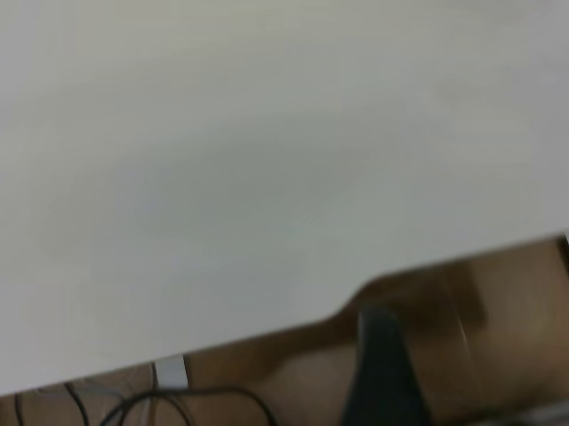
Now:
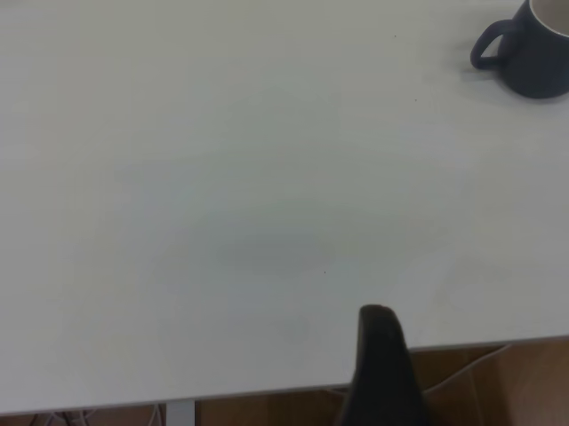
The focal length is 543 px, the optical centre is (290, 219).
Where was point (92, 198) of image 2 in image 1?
[15, 165]
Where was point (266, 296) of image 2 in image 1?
[222, 245]
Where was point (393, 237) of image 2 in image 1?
[345, 163]
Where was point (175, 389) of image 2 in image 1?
[143, 353]
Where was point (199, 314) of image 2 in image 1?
[155, 274]
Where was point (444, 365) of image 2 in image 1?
hidden
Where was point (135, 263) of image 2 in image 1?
[76, 230]
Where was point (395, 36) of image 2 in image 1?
out of view
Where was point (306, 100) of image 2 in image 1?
[233, 21]
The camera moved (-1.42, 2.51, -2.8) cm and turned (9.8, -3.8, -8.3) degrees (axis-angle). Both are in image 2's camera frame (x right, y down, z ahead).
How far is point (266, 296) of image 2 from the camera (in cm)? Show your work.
Same point in image 1: (222, 245)
Lens distortion: small
Without the rotation = (222, 245) rotated by (-9.8, 3.8, 8.3) degrees = (247, 331)
Disparity in y = 331 - 296 = 35 px
Pixels from centre = 331 - 219 = 112 px
Depth = (focal length × move down - pixels from centre × move ahead) / disparity = (543 × 2.51 - 112 × (-2.8)) / 35 = (1362.93 - (-313.6)) / 35 = 1676.53 / 35 = 47.9 cm
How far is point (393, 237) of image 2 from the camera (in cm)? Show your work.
Same point in image 1: (345, 163)
Lens distortion: small
Without the rotation = (345, 163) rotated by (-9.8, 3.8, 8.3) degrees = (382, 267)
Disparity in y = 267 - 237 = 30 px
Pixels from centre = 267 - 219 = 48 px
Depth = (focal length × move down - pixels from centre × move ahead) / disparity = (543 × 2.51 - 48 × (-2.8)) / 30 = (1362.93 - (-134.4)) / 30 = 1497.33 / 30 = 49.9 cm
